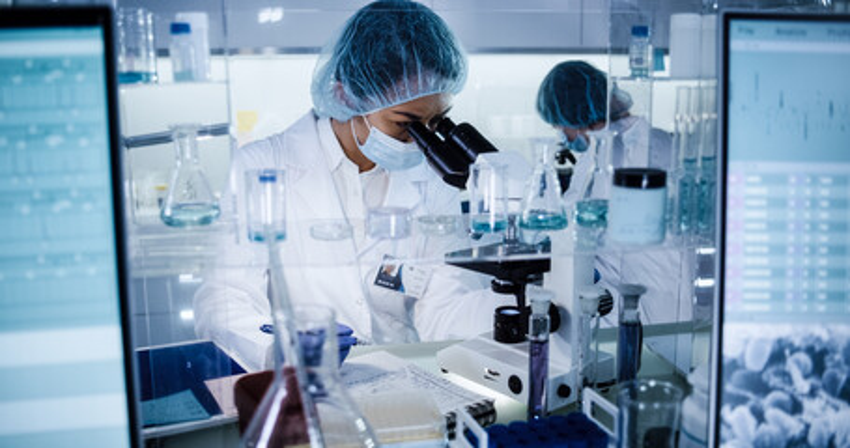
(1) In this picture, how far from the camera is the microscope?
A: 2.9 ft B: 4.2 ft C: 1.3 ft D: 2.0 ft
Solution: B
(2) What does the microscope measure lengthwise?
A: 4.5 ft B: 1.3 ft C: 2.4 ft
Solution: B
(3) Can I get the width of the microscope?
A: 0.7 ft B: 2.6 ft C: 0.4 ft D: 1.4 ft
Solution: A
